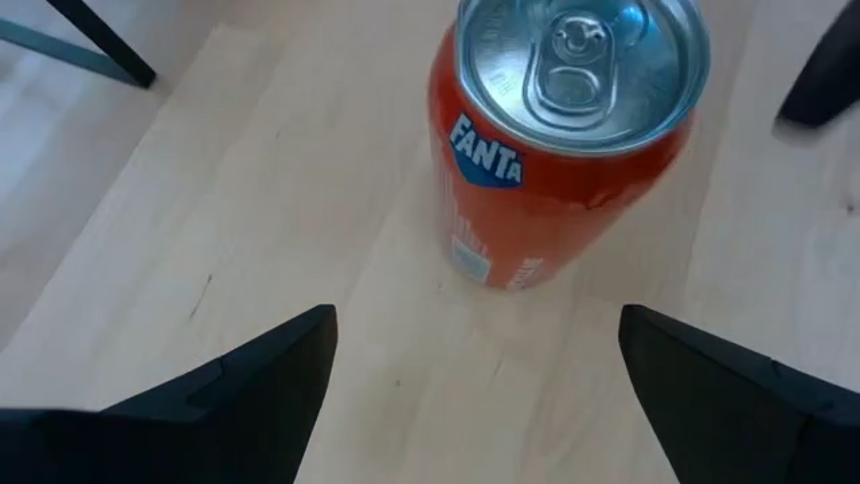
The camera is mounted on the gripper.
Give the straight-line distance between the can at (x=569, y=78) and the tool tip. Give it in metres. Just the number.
0.060
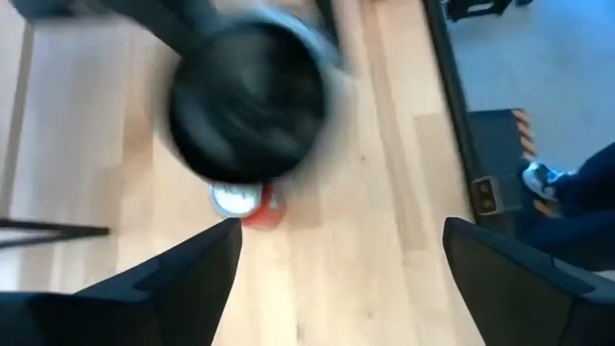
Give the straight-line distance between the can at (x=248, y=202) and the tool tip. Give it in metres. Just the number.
0.199
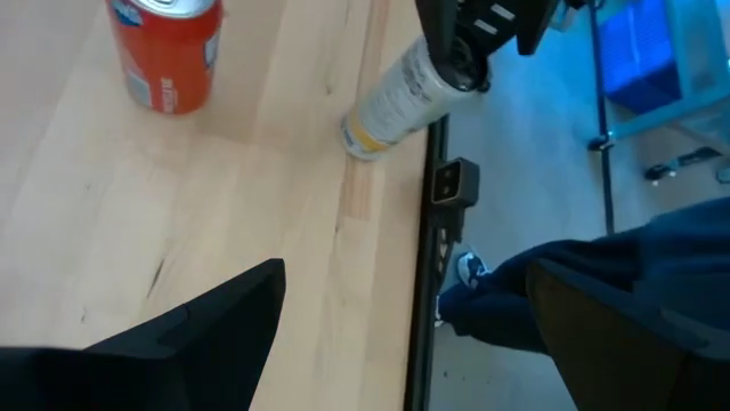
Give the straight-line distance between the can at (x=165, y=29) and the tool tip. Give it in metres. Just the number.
0.206
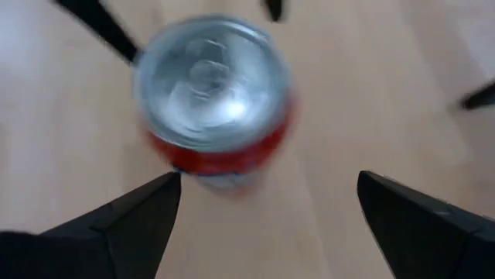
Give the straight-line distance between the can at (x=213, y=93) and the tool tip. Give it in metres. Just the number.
0.046
